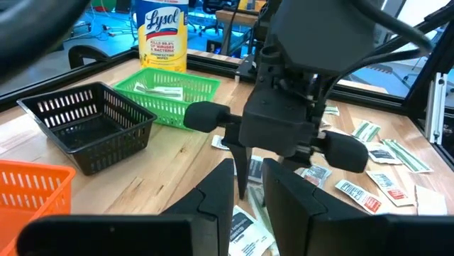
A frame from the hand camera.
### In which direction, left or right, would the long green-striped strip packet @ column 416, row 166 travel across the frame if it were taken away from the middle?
right

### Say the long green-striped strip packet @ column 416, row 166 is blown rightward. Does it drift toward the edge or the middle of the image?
the edge

